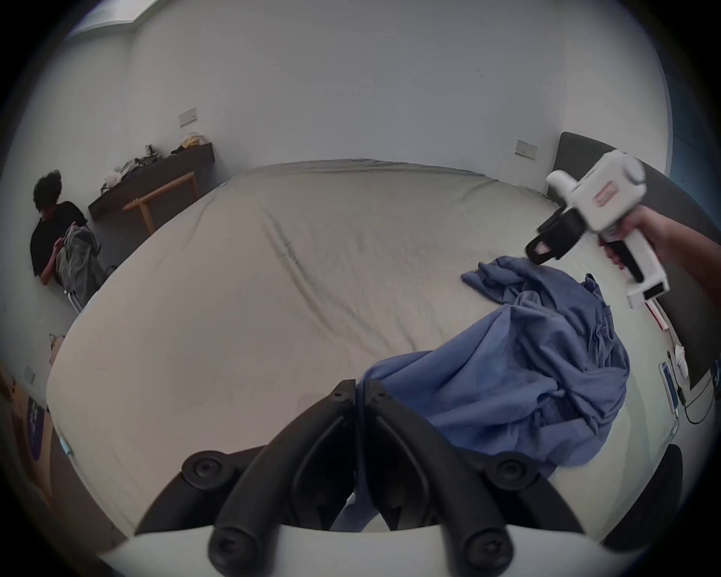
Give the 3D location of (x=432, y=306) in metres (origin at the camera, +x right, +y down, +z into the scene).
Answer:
(0.097, 0.023, 0.278)

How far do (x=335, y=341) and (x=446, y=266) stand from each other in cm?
22.7

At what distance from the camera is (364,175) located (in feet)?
2.60

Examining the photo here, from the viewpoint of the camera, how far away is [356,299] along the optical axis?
0.29 m

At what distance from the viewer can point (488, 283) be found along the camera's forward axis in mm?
298

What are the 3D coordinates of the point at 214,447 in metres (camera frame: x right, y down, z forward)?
(-0.143, 0.155, 0.137)

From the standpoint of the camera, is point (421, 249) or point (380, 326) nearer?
point (380, 326)

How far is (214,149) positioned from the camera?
3.230 feet

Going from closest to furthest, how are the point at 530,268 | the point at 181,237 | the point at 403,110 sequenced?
1. the point at 530,268
2. the point at 181,237
3. the point at 403,110

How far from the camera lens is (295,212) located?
506mm

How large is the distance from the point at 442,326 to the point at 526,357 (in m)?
0.12

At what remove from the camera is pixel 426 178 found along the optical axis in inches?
31.98

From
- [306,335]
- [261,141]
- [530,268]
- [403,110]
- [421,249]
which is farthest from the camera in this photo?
[261,141]

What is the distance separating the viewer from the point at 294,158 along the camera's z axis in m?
1.08

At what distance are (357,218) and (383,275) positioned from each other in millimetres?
213

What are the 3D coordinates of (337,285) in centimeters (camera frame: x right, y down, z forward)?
(-3.3, -0.6, 30.6)

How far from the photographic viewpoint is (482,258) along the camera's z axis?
0.37 metres

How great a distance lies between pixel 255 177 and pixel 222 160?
21.07 inches

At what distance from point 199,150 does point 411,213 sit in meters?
1.34

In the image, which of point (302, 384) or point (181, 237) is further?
point (181, 237)

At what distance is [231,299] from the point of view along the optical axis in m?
0.28

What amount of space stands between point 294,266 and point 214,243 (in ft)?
0.79

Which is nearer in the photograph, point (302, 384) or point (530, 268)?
point (302, 384)
